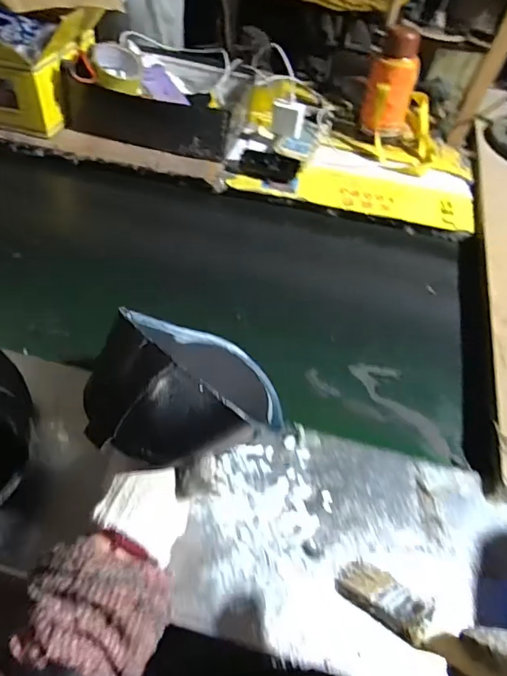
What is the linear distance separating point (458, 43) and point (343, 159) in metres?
0.342

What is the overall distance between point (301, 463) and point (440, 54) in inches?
43.94

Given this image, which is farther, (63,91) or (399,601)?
(63,91)

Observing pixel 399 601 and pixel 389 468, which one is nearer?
pixel 399 601

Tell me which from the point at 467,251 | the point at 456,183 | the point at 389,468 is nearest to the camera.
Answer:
the point at 389,468

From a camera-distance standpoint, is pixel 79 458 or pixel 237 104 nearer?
pixel 79 458

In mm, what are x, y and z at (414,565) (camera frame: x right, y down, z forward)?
(150, 214, 473)

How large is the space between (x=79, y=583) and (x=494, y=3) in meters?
1.258

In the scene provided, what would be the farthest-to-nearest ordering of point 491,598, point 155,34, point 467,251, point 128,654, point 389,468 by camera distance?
point 155,34 → point 467,251 → point 389,468 → point 491,598 → point 128,654

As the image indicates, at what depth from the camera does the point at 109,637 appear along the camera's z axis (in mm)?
325

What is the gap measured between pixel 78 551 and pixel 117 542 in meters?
0.028

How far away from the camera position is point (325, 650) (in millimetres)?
416

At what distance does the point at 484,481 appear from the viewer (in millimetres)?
547

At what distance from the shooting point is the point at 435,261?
2.543 feet

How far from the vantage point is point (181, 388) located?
0.371m

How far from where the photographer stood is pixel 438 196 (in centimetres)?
89.0

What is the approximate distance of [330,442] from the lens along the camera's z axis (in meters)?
0.549

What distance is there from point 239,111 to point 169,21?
3.225 ft

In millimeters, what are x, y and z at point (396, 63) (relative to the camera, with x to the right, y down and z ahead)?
(264, -510, 882)

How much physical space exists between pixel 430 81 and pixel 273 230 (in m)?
0.674

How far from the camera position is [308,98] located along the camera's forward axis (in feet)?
3.557

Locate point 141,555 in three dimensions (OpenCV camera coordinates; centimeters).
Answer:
(-8.3, 15.9, 35.4)

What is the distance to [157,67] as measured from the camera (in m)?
0.945
